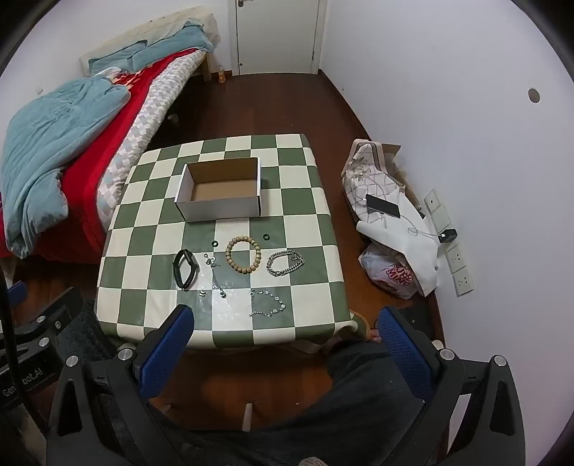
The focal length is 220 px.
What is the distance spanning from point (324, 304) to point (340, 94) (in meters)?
1.846

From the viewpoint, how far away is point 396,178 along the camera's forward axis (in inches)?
36.47

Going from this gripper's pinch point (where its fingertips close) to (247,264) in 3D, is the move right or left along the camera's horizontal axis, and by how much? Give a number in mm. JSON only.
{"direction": "left", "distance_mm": 76}

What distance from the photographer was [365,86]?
1126mm

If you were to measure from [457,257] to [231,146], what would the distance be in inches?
34.42

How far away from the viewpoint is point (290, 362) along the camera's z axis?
2.386ft

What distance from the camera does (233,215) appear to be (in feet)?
1.549

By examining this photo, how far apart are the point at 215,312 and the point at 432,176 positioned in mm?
922

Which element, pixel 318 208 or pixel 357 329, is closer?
pixel 357 329

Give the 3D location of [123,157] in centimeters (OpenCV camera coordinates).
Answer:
(-56.1, -30.0, 57.1)

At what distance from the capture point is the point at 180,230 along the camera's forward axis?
461 mm

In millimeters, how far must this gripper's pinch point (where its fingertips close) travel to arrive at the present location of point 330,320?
293

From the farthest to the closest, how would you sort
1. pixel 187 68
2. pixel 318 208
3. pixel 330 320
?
pixel 187 68 → pixel 318 208 → pixel 330 320

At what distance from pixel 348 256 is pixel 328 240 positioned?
512mm

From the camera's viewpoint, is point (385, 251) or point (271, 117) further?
point (271, 117)

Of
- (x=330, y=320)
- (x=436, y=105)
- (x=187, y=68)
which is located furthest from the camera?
(x=187, y=68)

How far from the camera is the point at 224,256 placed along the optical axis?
43.8cm

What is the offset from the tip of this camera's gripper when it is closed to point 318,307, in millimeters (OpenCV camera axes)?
(61, 82, 271)

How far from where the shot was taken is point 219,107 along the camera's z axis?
1.482 m

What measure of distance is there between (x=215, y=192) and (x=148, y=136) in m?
0.517

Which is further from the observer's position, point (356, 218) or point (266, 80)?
point (266, 80)

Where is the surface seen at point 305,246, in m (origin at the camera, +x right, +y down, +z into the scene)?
(0.042, 0.005, 0.458)

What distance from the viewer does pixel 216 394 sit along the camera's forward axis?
64.9 cm

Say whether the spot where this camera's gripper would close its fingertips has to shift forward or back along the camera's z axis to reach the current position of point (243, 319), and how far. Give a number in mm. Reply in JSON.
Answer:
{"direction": "forward", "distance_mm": 254}

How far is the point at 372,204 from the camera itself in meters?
0.812

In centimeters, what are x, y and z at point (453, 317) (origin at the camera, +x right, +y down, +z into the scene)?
(66.4, 28.9, 65.0)

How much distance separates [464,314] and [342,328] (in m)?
0.605
